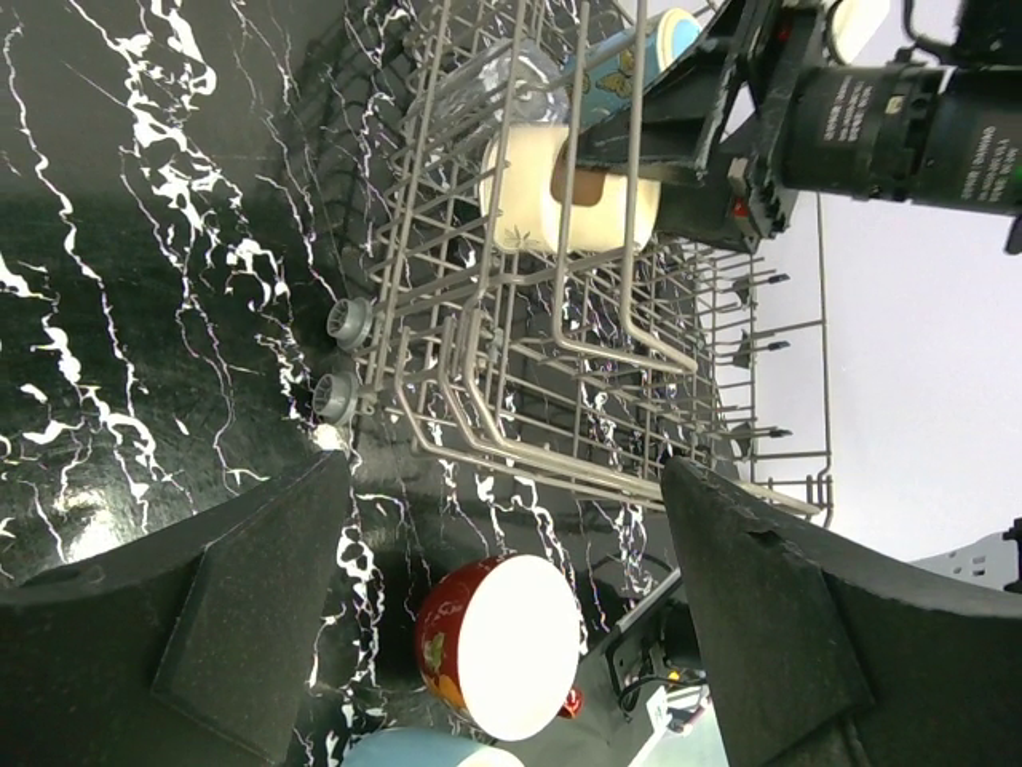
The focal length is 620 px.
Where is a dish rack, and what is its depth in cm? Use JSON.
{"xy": [562, 368], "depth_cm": 57.4}
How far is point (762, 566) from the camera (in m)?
0.091
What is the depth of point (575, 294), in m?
0.623
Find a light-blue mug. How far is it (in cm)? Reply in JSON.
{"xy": [673, 31], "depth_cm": 50.7}
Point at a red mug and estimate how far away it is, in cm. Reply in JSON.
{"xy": [499, 635], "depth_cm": 38.3}
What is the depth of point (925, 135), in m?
0.257
